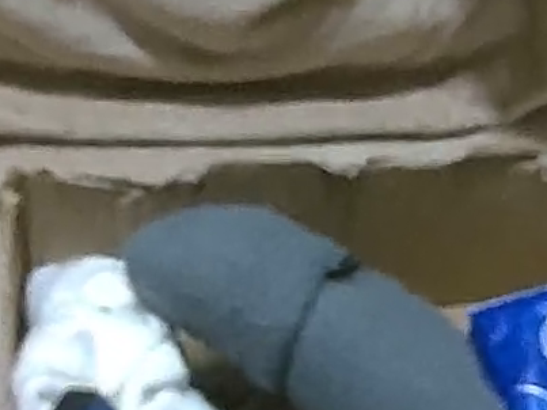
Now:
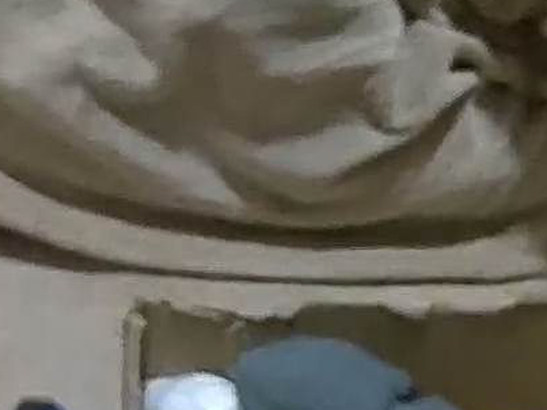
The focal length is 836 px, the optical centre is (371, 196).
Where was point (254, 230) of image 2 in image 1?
[162, 87]
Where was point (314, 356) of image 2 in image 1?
[224, 228]
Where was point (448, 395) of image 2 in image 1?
[388, 268]
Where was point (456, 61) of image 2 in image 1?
out of view
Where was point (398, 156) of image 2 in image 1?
out of view
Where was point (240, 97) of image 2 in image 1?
out of view
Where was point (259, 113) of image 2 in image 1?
out of view
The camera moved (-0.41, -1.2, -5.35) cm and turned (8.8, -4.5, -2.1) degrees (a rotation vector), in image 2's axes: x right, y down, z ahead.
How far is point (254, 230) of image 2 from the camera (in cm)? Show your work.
Match in image 1: (162, 87)
Lens distortion: too large to triangulate
Estimated depth ≈ 42.4 cm
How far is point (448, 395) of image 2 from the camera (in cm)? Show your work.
Match in image 1: (388, 268)
Lens distortion: small
Corrected for the turn = (388, 268) rotated by (-8.8, 4.5, 2.1) degrees = (450, 403)
Disparity in y = 403 − 395 = 8 px, too small to triangulate
Estimated depth ≈ 34.0 cm
